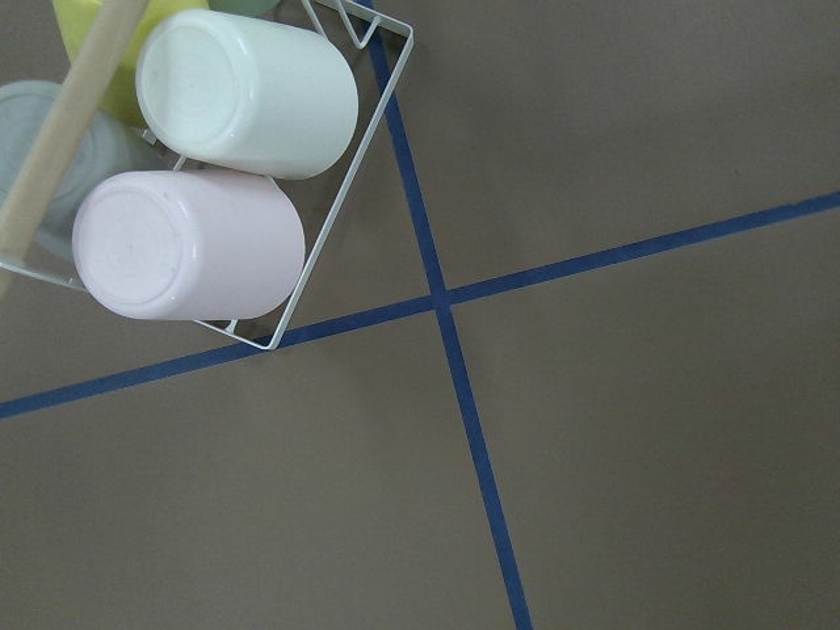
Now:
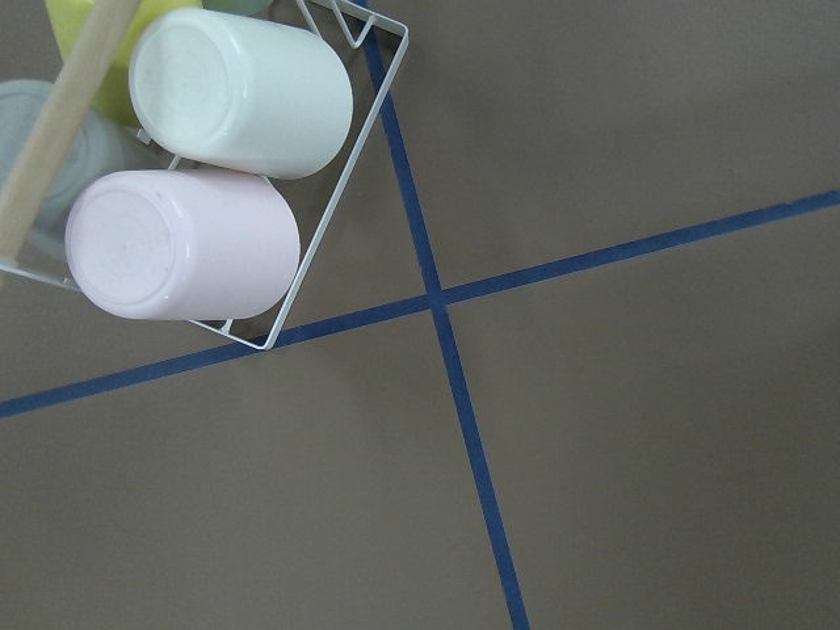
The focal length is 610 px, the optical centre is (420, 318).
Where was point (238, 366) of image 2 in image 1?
[242, 366]
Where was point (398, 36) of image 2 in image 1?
[403, 36]
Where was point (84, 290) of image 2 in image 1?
[91, 290]
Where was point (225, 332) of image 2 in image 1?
[229, 332]
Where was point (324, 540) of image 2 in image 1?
[328, 540]
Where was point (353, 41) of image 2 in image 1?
[358, 42]
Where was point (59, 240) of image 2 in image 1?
[66, 241]
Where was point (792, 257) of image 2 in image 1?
[796, 258]
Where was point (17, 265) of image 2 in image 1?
[24, 265]
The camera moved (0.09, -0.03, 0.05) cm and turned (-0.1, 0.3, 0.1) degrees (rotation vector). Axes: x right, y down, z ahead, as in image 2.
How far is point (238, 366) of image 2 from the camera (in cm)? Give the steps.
Match in image 1: (242, 366)
Lens distortion: small
Corrected for the turn = (242, 366) rotated by (0.1, -0.3, -0.1) degrees = (239, 365)
Disparity in x = 239 - 238 = 1 px, too small to triangulate
Depth: about 39.1 cm
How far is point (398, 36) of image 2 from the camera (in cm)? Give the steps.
Match in image 1: (403, 36)
Lens distortion: small
Corrected for the turn = (403, 36) rotated by (0.1, -0.3, -0.1) degrees = (399, 35)
Disparity in x = 399 - 398 = 1 px, too small to triangulate
Depth: about 40.6 cm
